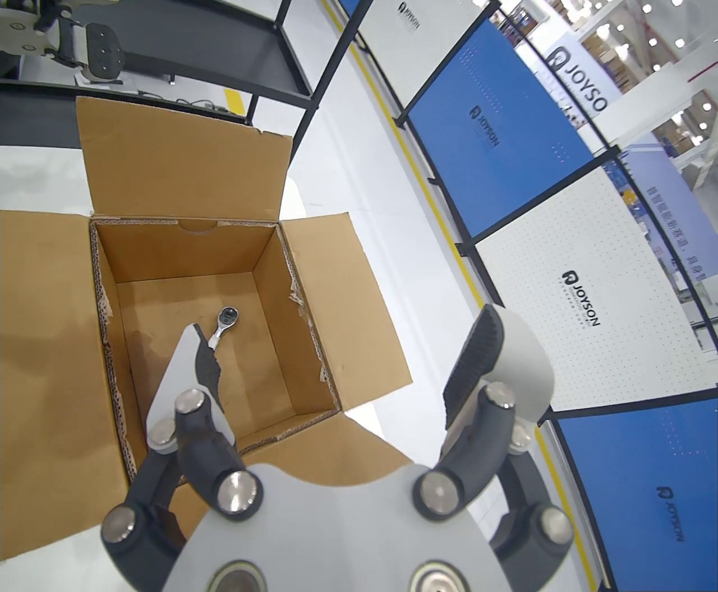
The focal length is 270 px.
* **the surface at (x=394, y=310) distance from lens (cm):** 158
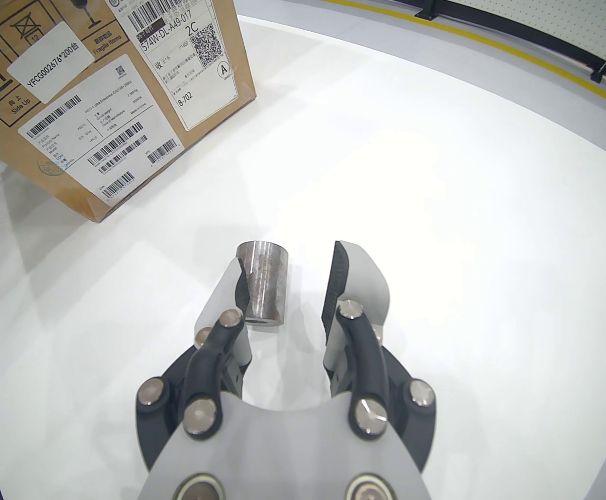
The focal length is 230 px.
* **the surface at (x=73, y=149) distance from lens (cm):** 18
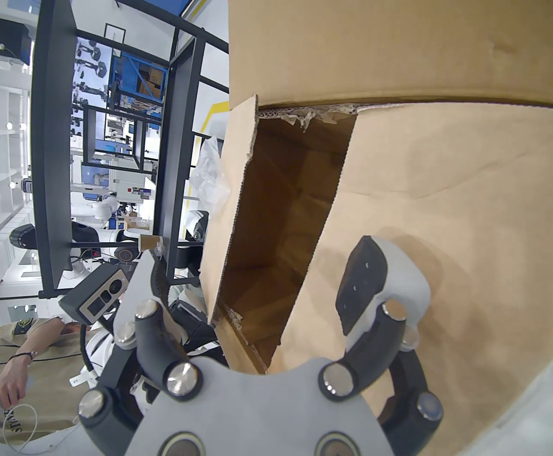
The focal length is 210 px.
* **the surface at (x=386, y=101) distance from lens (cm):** 11
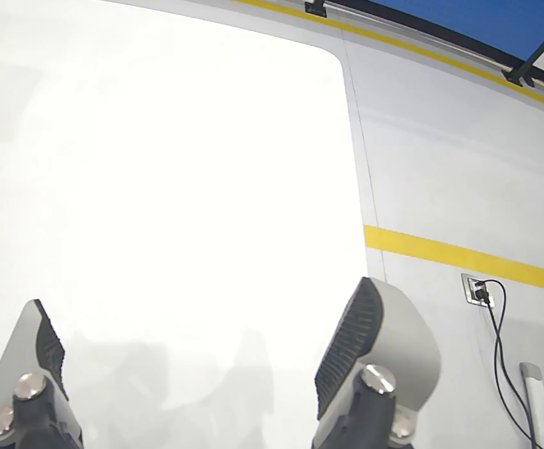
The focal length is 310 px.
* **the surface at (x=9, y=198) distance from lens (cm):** 20
